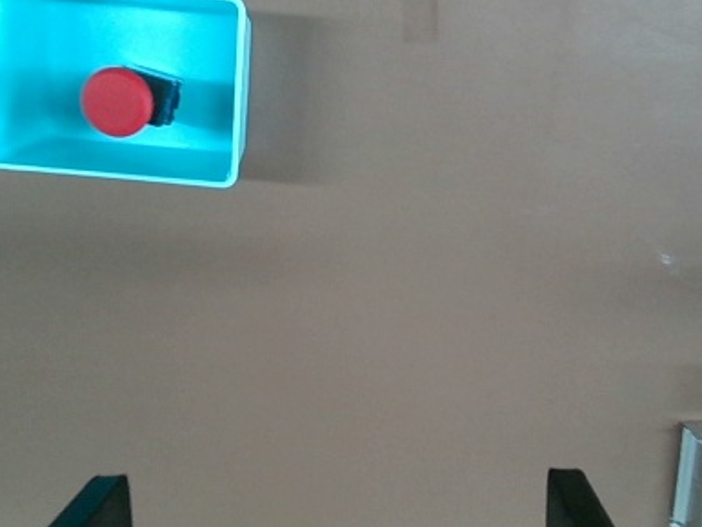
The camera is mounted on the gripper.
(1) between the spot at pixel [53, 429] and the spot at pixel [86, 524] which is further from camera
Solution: It would be the spot at pixel [53, 429].
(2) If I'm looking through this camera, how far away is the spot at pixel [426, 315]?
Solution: Estimated at 51.3 centimeters.
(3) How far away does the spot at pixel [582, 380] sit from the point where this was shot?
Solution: Roughly 53.0 centimeters.
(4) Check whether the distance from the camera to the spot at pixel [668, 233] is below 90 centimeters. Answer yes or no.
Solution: Yes
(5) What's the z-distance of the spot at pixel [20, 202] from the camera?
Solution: The depth is 48.9 centimeters.
